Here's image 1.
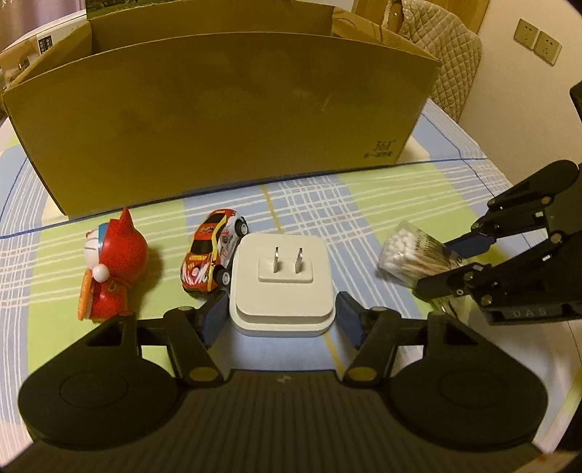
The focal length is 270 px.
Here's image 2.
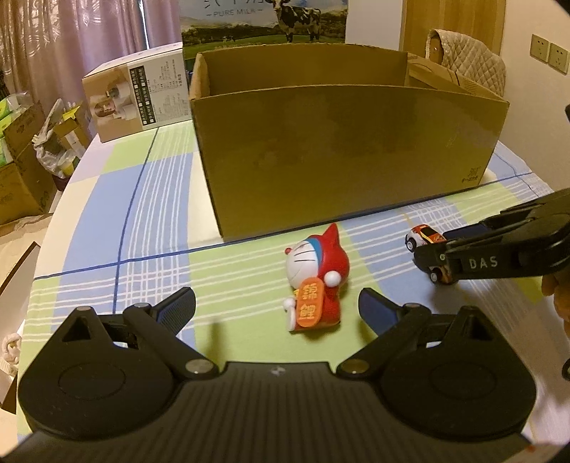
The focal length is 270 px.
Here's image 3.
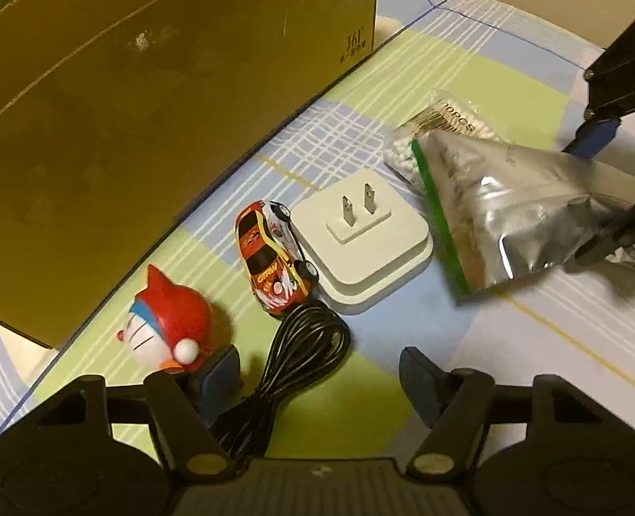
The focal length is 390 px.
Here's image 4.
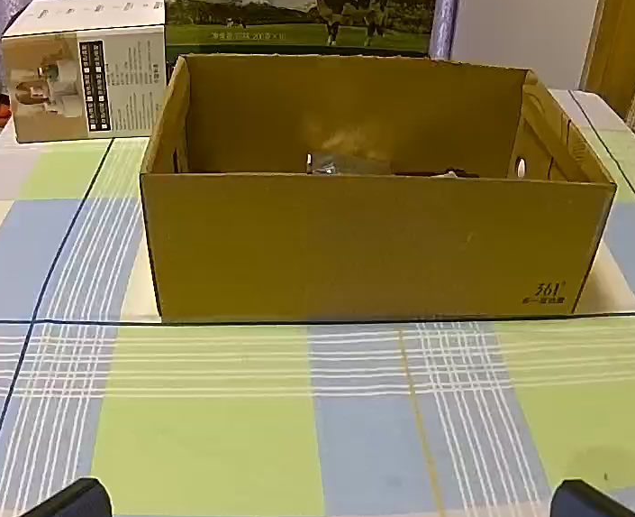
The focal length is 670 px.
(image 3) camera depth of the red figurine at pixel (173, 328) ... 15.4 cm
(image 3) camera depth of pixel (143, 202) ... 19.5 cm
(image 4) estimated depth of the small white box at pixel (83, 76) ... 67.6 cm
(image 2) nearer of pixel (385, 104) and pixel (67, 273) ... pixel (385, 104)
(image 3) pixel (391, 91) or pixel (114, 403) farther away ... pixel (391, 91)
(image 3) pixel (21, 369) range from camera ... 18.6 cm
